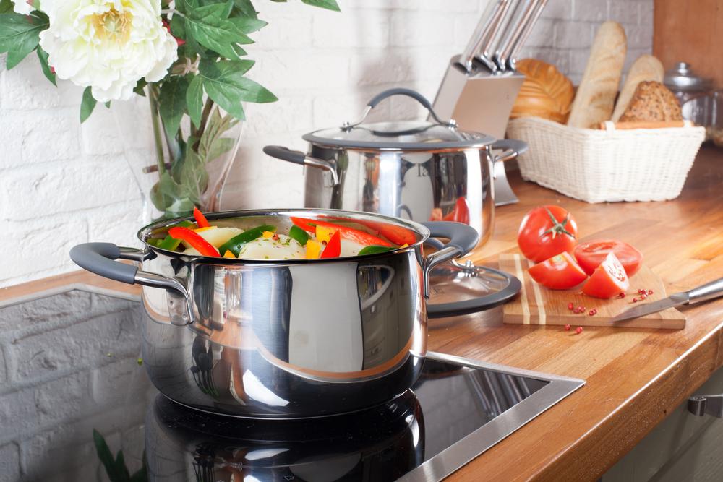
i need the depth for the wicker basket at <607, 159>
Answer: approximately 1.8 m
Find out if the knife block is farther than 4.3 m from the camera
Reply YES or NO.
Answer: NO
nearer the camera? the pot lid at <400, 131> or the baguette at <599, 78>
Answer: the pot lid
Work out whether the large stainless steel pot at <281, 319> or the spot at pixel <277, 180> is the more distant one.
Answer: the spot at pixel <277, 180>
